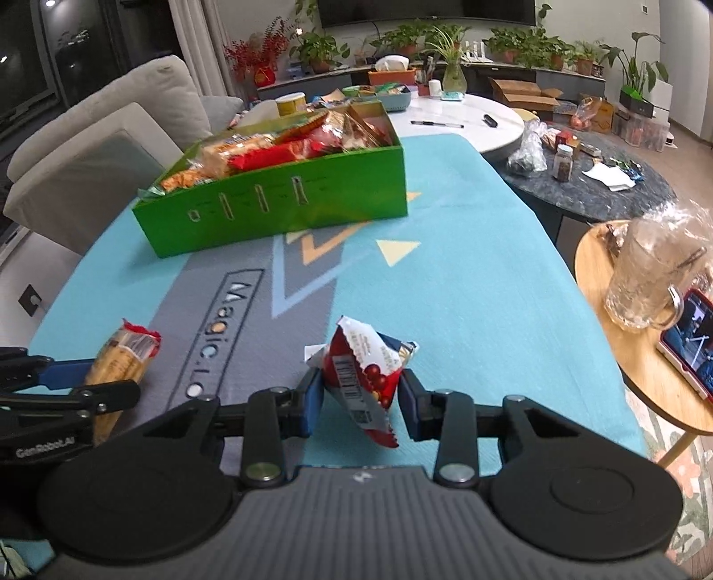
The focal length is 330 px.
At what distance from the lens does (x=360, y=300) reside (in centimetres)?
23.2

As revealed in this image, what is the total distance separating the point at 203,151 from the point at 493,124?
729mm

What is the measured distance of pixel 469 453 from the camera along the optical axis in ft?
0.20

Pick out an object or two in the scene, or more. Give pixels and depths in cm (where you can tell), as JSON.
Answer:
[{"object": "round wooden side table", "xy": [624, 357], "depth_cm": 26.0}, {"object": "green box", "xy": [285, 210], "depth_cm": 28.8}, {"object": "white table", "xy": [455, 121], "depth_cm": 77.5}, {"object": "glass mug", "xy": [646, 277]}, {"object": "phone", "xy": [691, 344]}]

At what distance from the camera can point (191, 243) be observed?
0.31 m

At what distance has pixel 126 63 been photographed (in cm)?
113.1

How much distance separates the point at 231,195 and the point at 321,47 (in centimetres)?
218.4

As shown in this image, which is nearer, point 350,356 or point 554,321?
point 350,356

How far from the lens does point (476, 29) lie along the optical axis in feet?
5.56

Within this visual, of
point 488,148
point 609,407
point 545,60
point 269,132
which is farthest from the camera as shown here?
point 545,60

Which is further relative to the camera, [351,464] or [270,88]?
[270,88]

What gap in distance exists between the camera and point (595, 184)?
2.090ft

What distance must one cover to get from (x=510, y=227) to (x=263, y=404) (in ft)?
0.85

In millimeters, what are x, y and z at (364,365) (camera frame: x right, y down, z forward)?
(2, 25, 118)

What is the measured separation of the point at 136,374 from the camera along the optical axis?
17.5 cm

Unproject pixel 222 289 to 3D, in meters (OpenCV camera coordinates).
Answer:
(-0.117, -0.006, 0.265)

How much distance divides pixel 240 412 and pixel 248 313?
164 millimetres

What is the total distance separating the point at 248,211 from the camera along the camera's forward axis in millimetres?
287
